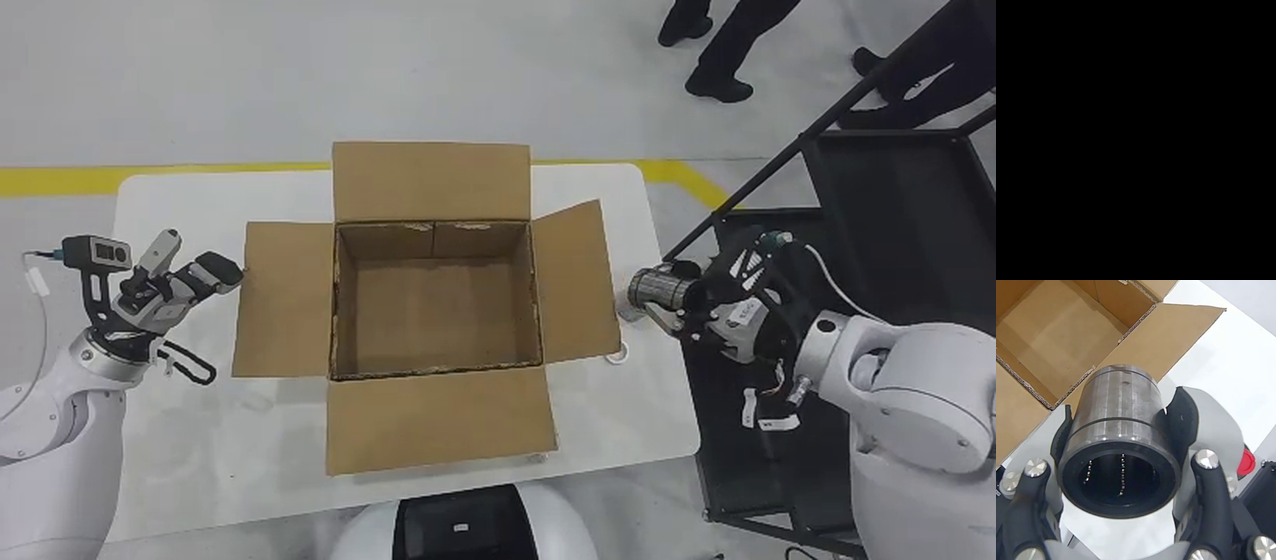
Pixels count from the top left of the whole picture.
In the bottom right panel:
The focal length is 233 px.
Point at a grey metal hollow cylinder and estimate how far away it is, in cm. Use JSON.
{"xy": [1117, 433], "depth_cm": 8.8}
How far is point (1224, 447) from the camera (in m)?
0.088
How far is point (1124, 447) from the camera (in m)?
0.087
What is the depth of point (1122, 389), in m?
0.112
